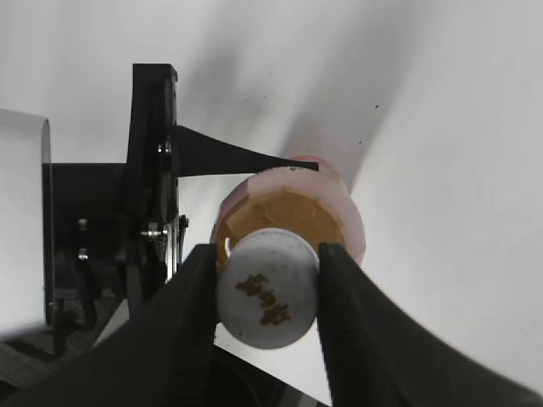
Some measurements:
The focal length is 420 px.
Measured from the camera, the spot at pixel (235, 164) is 203 mm away.
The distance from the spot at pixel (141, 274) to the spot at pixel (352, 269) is 121 mm.
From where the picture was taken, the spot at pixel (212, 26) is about 320 mm away.
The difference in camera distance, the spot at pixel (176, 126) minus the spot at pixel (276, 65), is -125 mm.
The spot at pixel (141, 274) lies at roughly 190 mm from the camera.
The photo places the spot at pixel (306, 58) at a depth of 315 mm.
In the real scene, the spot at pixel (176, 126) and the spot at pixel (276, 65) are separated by 148 mm, point to point.
